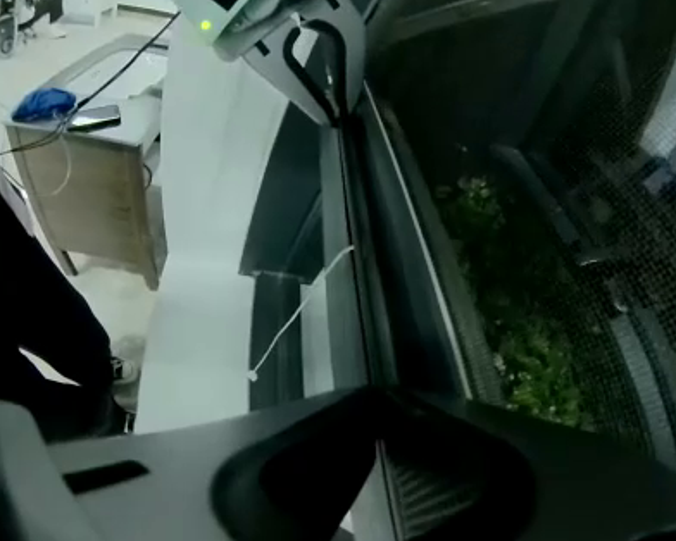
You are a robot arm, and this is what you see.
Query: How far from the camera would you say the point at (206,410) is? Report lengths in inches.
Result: ~25.9 in.
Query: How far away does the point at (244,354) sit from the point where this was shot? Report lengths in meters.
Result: ~0.765 m.
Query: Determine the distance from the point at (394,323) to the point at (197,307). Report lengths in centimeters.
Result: ~81.0 cm.
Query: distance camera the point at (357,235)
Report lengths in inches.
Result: ~6.1 in.
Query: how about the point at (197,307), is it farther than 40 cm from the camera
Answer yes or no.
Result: Yes.
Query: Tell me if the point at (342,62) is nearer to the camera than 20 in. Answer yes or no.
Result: Yes.
